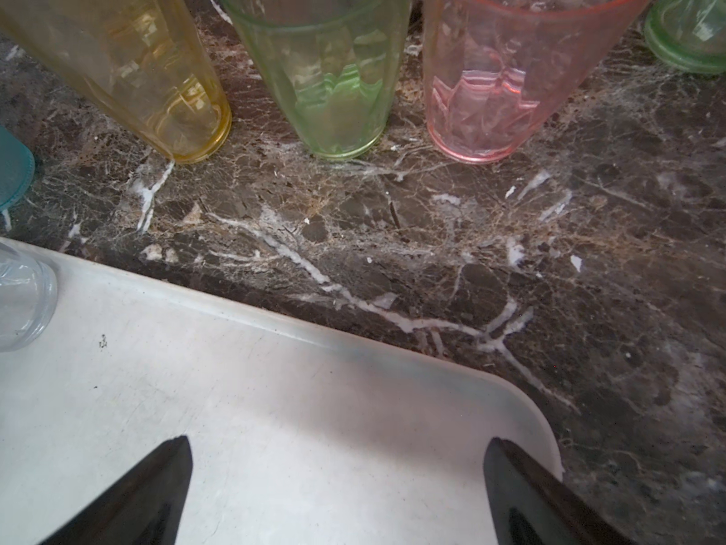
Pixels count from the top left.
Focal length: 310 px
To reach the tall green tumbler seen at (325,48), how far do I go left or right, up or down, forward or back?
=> Left: 0.002 m, then up: 0.109 m, then forward: 0.081 m
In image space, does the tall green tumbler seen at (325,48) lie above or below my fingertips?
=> Above
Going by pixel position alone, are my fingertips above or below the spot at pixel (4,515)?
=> Above
